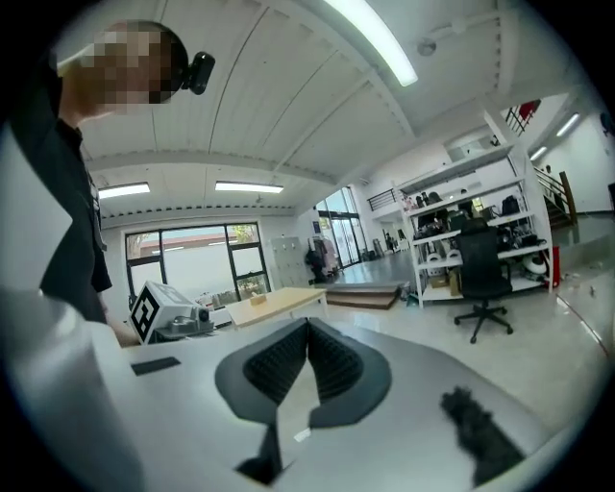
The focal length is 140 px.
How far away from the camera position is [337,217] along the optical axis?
21.391 ft

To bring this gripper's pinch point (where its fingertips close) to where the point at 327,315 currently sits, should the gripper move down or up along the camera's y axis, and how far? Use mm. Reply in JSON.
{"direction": "down", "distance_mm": 746}

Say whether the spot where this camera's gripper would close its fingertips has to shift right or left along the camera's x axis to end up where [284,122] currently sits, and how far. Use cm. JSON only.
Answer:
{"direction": "left", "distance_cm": 33.3}

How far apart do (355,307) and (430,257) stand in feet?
5.52

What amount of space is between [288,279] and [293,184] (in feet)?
7.80

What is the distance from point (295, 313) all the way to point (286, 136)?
10.901 ft

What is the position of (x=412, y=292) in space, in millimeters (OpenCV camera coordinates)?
(1803, 778, 2203)

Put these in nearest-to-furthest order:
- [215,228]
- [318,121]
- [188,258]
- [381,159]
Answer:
1. [318,121]
2. [381,159]
3. [188,258]
4. [215,228]

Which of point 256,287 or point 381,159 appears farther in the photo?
point 256,287

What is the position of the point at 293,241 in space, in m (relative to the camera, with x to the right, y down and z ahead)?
(-0.480, -0.195, 3.969)

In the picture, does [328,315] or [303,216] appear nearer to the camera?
[328,315]

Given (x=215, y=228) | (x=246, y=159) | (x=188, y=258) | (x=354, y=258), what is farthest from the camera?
(x=354, y=258)

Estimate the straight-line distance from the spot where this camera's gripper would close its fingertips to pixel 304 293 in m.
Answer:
1.67

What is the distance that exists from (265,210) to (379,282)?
3564 mm

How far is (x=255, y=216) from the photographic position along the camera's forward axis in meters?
3.93

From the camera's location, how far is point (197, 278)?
304.2 centimetres

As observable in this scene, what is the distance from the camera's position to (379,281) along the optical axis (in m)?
3.15

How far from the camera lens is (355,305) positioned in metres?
2.63

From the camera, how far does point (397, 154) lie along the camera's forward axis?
2214 millimetres

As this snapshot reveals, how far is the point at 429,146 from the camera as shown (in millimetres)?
4826

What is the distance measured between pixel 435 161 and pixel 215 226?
9196 millimetres

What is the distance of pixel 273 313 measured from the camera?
1203 millimetres

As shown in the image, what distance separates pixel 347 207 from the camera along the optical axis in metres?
7.13

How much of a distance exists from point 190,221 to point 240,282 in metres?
2.05

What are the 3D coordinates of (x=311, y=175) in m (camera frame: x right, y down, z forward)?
(0.018, -1.527, 2.814)

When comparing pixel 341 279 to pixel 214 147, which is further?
pixel 341 279

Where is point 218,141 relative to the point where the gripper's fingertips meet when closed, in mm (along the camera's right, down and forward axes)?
(-1244, -1505, 1392)
